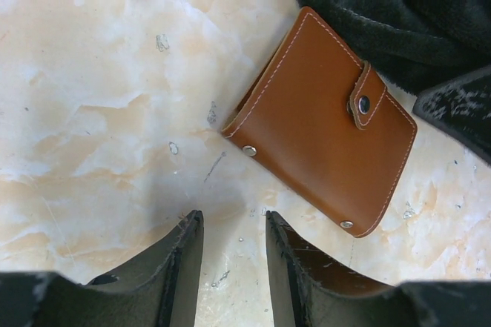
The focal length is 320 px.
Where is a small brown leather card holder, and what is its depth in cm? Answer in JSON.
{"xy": [323, 126], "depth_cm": 16.3}
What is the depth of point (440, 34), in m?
0.160
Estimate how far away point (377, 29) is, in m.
0.159
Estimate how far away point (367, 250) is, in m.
0.204
